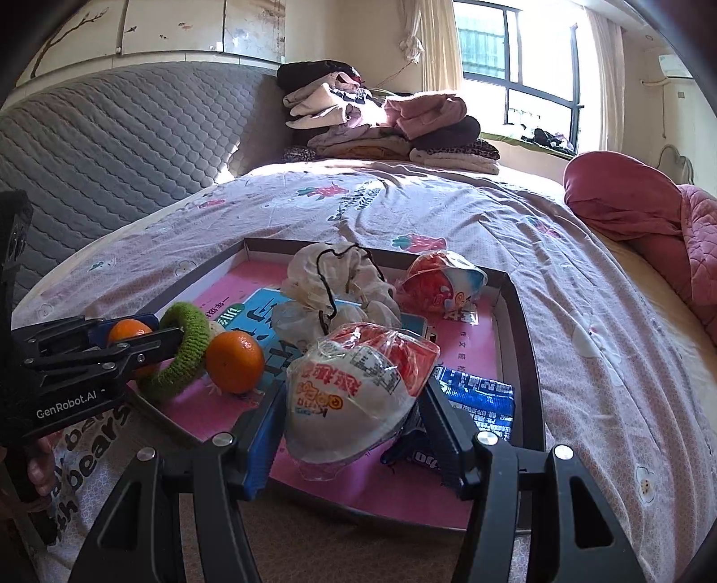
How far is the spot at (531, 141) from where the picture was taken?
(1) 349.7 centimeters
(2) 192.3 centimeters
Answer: 2
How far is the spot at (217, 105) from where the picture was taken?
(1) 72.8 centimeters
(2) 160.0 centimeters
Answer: 1
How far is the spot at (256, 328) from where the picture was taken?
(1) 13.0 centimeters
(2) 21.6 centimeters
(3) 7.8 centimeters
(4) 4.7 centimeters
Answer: 2
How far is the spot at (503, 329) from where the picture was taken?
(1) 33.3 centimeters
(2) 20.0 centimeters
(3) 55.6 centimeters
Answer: 2
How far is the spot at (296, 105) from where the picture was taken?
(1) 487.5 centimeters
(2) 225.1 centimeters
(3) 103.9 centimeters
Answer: 3
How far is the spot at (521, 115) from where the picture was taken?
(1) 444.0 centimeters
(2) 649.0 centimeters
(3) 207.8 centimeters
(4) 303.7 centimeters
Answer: 3
